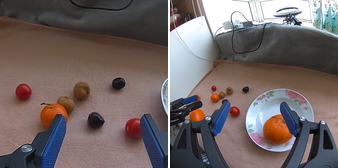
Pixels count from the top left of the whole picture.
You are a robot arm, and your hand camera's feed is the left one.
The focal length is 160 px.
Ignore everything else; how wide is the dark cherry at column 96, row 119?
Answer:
Maybe 0.025 m.
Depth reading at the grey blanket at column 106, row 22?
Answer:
The camera is 0.364 m from the grey blanket at column 106, row 22.
